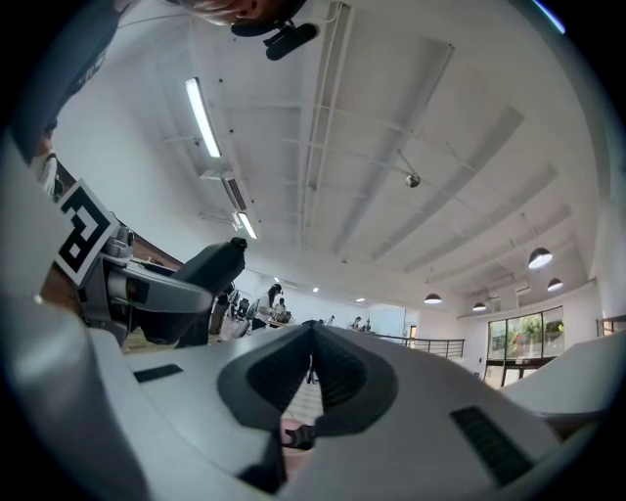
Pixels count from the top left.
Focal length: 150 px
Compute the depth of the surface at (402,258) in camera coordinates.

That's 4.91 m.

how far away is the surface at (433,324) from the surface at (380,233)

It's about 4.95 m.

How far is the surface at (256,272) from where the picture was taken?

The camera is 5.18 m from the surface at (256,272).

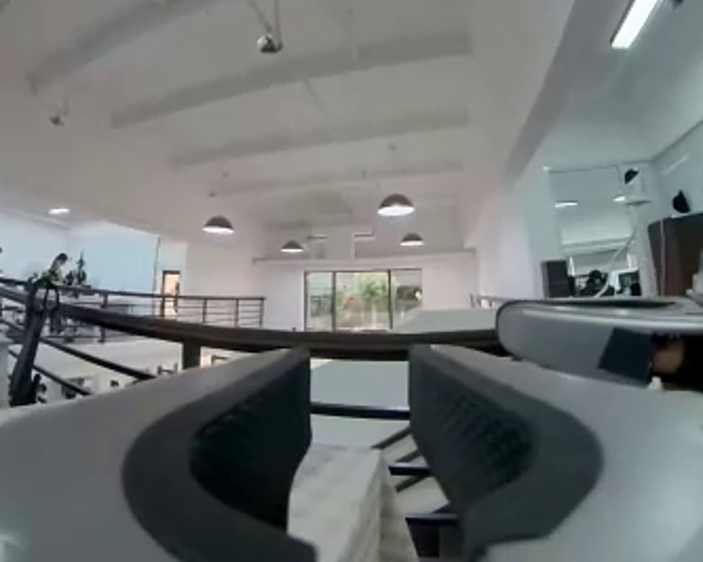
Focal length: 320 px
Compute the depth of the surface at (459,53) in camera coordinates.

That's 2.83 m.

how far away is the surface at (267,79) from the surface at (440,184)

It's about 4.29 m.

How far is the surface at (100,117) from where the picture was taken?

The camera is 3.96 m from the surface at (100,117).

